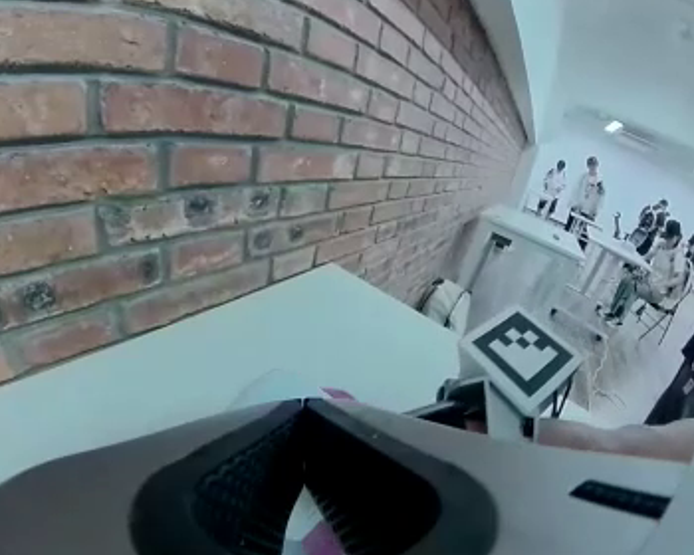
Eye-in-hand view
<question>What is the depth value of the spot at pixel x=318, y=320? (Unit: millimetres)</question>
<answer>457 millimetres</answer>
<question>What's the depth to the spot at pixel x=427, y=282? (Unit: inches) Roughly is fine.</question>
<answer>61 inches</answer>
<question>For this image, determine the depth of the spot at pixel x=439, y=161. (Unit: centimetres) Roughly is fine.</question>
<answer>94 centimetres</answer>
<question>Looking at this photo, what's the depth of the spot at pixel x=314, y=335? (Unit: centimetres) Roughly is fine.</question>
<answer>42 centimetres</answer>
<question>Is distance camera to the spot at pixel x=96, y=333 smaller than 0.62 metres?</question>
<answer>yes</answer>
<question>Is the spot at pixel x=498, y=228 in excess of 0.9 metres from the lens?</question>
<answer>yes</answer>
